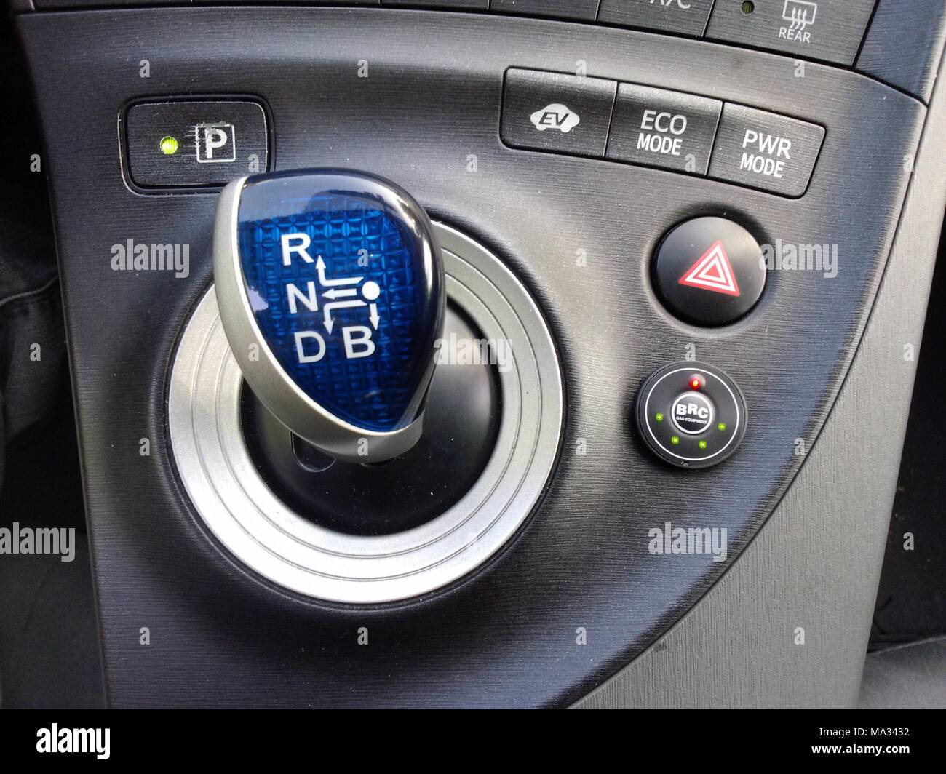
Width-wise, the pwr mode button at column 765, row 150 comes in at 2.5 centimeters.
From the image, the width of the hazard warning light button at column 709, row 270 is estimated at 2.7 centimeters.
